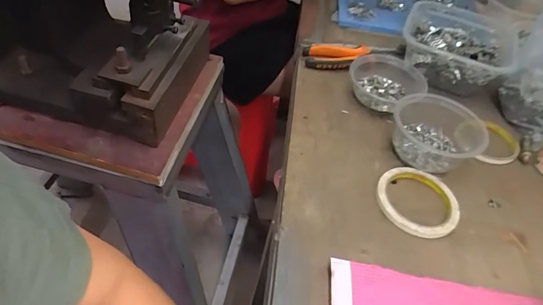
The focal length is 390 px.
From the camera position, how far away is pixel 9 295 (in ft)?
0.774

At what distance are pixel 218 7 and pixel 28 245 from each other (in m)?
0.714

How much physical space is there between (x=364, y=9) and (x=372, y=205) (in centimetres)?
47.3

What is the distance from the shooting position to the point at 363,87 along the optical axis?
0.630 metres

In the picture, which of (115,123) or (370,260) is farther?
(115,123)

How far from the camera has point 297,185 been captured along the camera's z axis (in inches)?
19.79

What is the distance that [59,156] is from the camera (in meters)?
0.526

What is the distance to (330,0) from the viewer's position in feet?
2.839

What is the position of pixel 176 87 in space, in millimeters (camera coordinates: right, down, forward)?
(-168, -115, 669)

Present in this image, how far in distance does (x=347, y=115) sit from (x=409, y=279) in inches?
10.27

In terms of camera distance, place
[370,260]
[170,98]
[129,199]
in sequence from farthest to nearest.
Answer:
1. [170,98]
2. [129,199]
3. [370,260]

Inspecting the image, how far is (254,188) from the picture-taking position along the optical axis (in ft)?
4.361

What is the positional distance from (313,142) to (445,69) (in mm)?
260

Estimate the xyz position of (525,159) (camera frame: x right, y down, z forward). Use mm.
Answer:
(357, 8, 583)

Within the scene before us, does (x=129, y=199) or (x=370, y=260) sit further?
(x=129, y=199)

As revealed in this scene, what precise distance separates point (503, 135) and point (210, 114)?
50.2 cm

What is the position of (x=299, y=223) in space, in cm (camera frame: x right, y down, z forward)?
(3.2, 8.2, 46.5)

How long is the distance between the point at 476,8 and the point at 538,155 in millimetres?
417

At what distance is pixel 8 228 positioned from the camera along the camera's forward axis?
229 mm

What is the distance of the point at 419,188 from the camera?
52.1cm

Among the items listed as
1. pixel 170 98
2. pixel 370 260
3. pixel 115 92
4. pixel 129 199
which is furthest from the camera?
pixel 170 98

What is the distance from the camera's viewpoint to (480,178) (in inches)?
21.49

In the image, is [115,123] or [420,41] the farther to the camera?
[420,41]
